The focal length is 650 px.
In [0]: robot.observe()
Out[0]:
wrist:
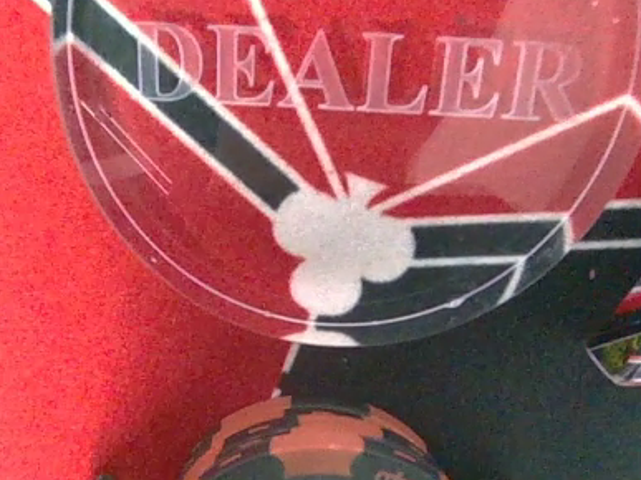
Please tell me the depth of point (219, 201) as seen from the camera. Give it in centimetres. Roughly 7.4 cm.
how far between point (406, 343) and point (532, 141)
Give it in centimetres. That's roughly 2.9 cm.
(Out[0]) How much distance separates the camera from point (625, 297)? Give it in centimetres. It's 8.4 cm away.
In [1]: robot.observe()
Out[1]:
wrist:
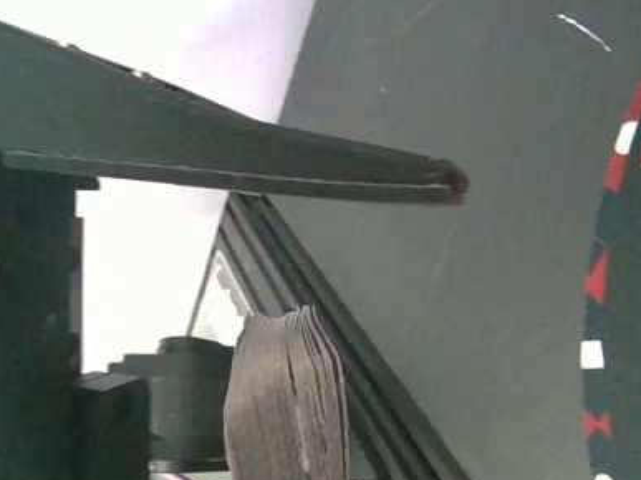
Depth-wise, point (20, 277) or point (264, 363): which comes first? Should be point (264, 363).
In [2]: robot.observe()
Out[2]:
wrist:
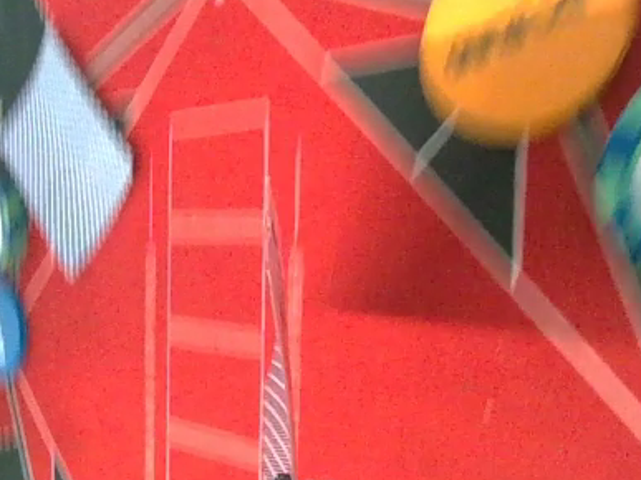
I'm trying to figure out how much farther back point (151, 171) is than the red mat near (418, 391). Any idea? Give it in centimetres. I'd say 6.5 cm.
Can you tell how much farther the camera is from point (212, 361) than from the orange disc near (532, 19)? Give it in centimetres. 6.3 cm behind.
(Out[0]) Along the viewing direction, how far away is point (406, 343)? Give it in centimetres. Close to 8.5 cm.
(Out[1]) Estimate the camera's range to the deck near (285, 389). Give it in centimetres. Maybe 7.2 cm.
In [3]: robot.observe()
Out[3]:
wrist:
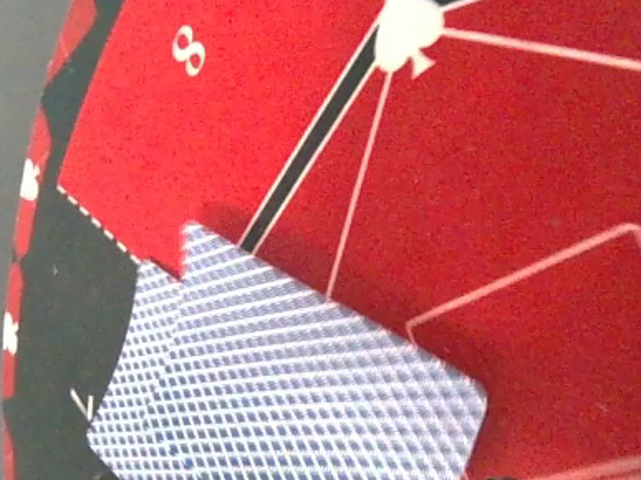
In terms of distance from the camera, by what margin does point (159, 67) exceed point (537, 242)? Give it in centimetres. By about 6.4 cm.
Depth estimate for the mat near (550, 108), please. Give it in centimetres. That's 11.1 cm.
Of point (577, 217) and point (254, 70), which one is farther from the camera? Point (254, 70).
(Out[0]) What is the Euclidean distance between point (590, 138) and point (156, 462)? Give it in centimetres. Approximately 7.0 cm.
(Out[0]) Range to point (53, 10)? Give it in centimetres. 7.0 cm, roughly.
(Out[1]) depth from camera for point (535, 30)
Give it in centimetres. Looks like 34.9 cm.
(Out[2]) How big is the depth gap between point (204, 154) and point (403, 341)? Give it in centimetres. About 4.5 cm.
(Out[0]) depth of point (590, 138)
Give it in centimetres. 7.3 cm, roughly.
